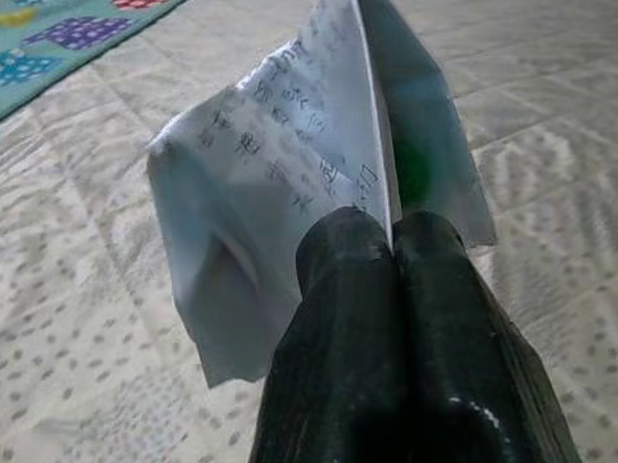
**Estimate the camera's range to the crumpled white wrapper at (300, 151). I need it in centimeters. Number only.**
13.6

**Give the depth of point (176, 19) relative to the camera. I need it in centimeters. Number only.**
89.6

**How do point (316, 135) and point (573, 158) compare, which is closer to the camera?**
point (316, 135)

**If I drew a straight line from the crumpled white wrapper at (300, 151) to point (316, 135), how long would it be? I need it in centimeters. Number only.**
0.6

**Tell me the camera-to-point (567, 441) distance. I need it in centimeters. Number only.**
6.2

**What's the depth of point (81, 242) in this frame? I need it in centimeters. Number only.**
46.3

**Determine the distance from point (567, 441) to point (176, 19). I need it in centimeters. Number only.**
95.1

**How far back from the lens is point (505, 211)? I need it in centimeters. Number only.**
46.6

